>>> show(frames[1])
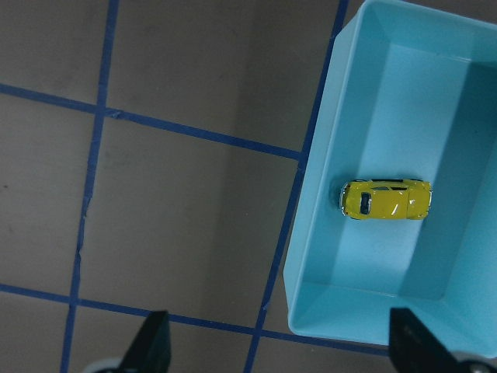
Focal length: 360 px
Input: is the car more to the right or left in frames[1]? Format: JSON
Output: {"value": "right"}
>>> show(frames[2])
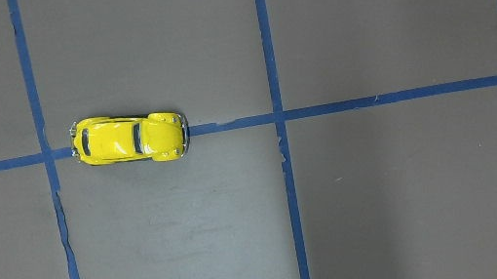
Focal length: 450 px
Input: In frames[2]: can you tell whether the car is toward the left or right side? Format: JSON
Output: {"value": "left"}
